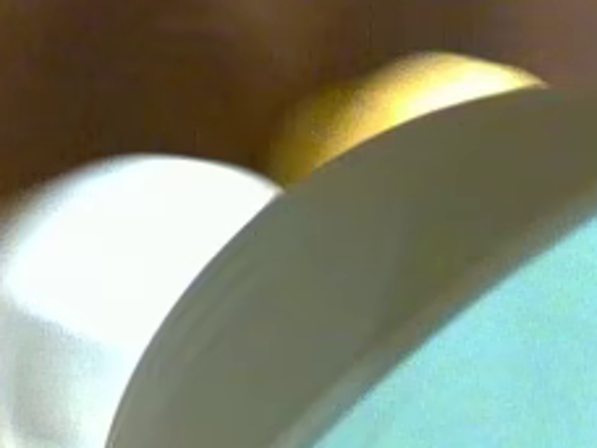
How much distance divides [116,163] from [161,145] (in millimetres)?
19

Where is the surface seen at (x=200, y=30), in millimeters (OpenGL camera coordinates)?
(-35, 69, -304)

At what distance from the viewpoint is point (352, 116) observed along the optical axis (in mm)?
310

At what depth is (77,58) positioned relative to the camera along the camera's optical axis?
27.2 centimetres

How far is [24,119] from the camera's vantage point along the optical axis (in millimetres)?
263

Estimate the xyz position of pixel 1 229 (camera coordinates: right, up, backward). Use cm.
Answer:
(-9.5, -0.2, -26.2)

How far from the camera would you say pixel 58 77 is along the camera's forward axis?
269mm

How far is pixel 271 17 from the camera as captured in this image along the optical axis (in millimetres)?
324

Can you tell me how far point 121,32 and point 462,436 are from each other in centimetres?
19.5

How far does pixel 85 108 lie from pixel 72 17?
30mm

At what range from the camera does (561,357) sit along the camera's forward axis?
134 millimetres

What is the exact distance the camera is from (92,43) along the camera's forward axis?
27.5 centimetres

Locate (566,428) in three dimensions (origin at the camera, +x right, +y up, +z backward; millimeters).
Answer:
(39, -30, -138)

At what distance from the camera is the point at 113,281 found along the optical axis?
29.2 centimetres

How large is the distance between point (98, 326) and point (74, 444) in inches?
1.69

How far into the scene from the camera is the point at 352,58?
35.5 centimetres
